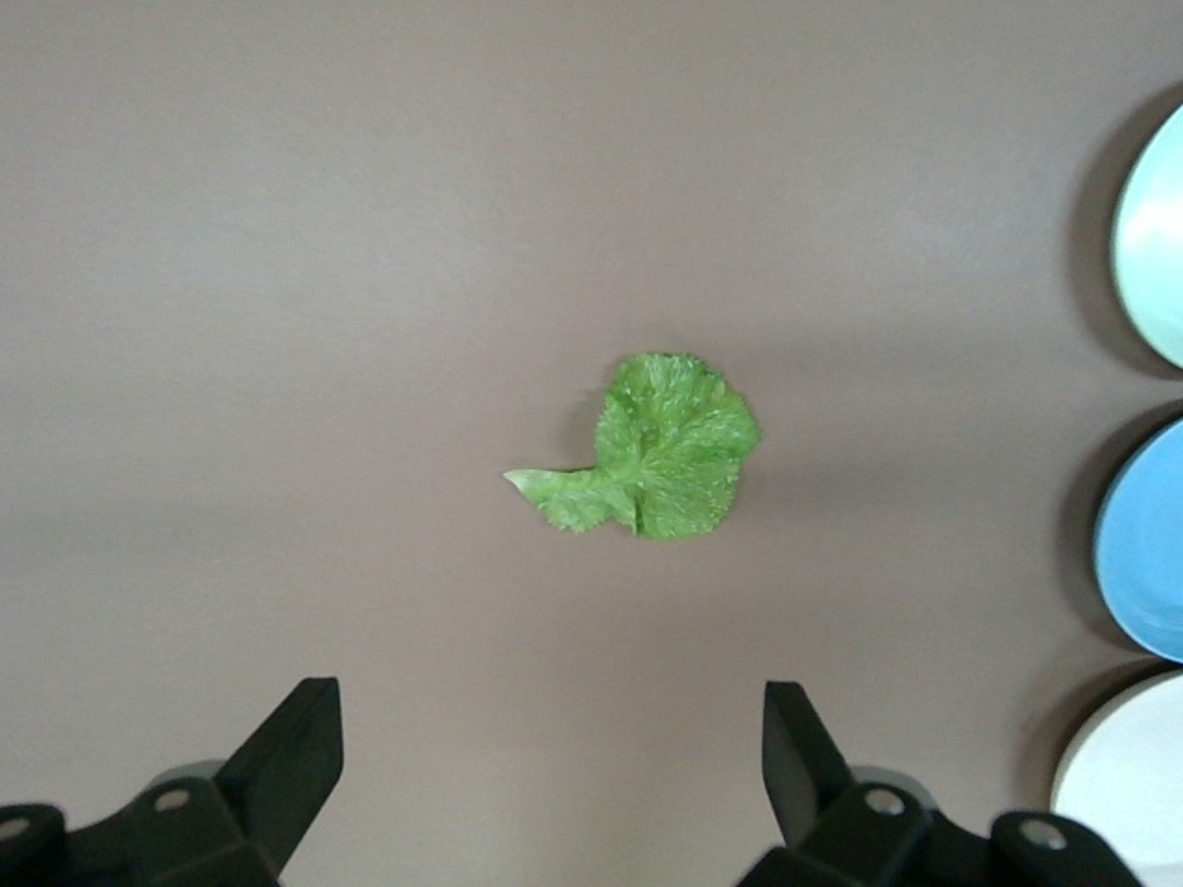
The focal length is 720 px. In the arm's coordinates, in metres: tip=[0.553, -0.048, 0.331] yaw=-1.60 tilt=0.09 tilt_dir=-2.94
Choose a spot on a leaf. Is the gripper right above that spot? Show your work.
Leaf: at (675, 433)
Where the gripper would land: (572, 457)
Offset right in the image ≈ 0.070 m
Offset up in the image ≈ 0.018 m
Image right, in the arm's axes = (cos(yaw), sin(yaw)) = (cos(-1.60), sin(-1.60)) = (-0.029, -1.000)
Image up, in the arm's axes = (-sin(yaw), cos(yaw)) = (1.000, -0.029)
Move = offset right · image right + offset up · image up = 0.070 · (-0.029, -1.000) + 0.018 · (1.000, -0.029) = (0.016, -0.071) m
Target = tip + move = (0.553, -0.048) + (0.016, -0.071) = (0.569, -0.119) m
Distance to move = √(0.016² + (-0.071)²) = 0.073 m
Lined up (within 0.02 m)? 0.073 ≥ 0.02, so no
